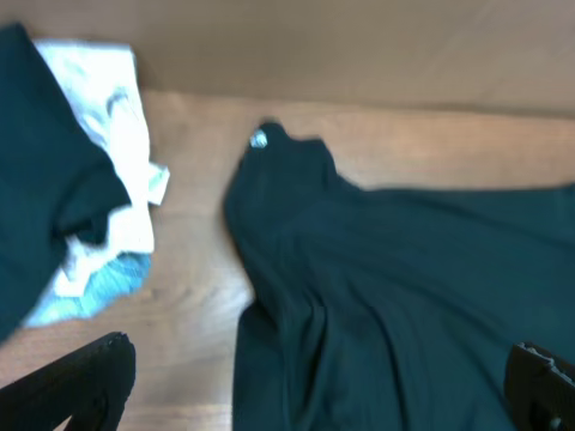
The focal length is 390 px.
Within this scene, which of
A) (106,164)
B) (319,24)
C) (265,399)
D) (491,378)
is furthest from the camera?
(491,378)

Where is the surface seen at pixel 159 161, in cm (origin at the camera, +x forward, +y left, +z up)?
(48.3, 15.2, 6.6)

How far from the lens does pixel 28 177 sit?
310 mm

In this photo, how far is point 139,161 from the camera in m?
0.396

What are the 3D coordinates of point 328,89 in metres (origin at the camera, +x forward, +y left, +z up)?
(0.513, -0.056, 0.167)

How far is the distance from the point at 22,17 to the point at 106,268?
0.245 metres

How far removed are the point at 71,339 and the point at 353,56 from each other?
1.418 feet

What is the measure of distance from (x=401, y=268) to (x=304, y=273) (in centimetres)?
12.7

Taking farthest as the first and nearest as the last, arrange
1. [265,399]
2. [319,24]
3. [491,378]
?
[491,378] > [265,399] > [319,24]

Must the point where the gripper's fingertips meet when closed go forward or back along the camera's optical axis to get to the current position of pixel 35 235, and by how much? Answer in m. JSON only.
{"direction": "forward", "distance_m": 0.209}

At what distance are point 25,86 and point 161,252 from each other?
20.2 centimetres

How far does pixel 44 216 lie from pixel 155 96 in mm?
249

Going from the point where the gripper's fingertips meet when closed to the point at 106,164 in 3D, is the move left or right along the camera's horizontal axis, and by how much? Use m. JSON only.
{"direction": "left", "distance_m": 0.167}

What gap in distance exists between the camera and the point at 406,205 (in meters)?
0.514

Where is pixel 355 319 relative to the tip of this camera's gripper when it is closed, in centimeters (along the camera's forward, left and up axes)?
(37.1, -7.5, -9.2)

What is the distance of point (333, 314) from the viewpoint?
1.519ft

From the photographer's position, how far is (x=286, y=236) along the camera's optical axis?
47.9 centimetres

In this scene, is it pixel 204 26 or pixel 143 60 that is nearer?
pixel 204 26

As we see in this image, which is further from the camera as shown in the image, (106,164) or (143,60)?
(143,60)

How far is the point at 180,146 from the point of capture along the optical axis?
0.492m

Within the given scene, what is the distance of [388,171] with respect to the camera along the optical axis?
1.718 ft

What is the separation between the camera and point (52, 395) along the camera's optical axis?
7.1cm

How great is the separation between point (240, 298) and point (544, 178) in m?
0.483

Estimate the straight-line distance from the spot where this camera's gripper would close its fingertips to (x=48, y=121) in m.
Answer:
0.335

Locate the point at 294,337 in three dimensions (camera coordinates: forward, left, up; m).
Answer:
(0.449, -0.009, -0.140)

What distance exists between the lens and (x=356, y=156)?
20.58 inches

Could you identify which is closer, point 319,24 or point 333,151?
point 319,24
